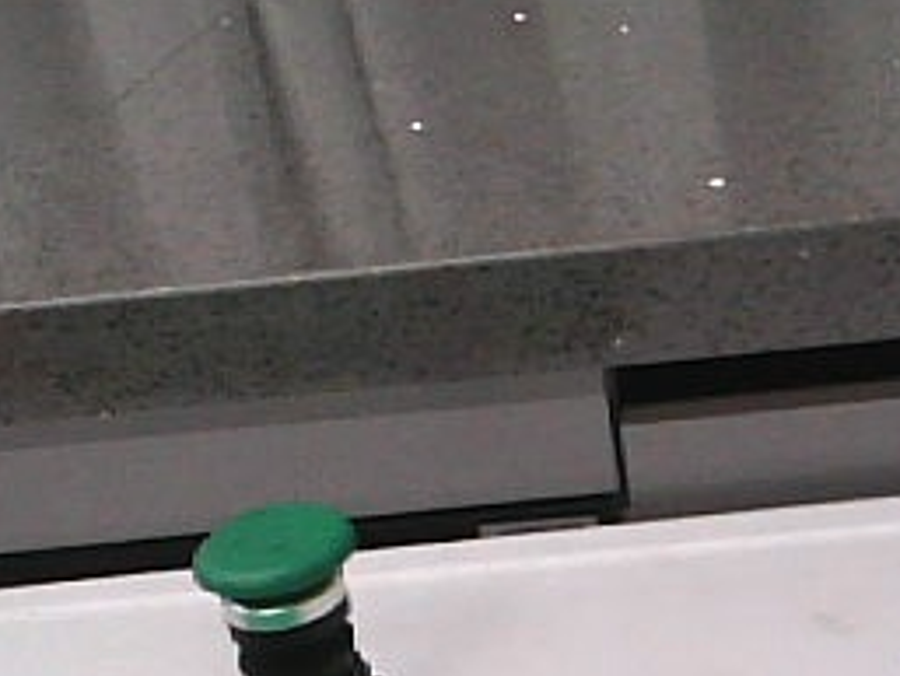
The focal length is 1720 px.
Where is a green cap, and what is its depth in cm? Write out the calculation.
Location: (274, 555)
Edges: (197, 555), (348, 555)
Span in the image = 348 - 197 = 151 px
Real span ≈ 3.6 cm
Distance from the camera = focal length * real span / span in the image = 1720 * 3.6 / 151 = 41.0 cm
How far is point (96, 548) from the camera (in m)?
0.577
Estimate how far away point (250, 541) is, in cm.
41.3
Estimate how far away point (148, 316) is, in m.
0.522
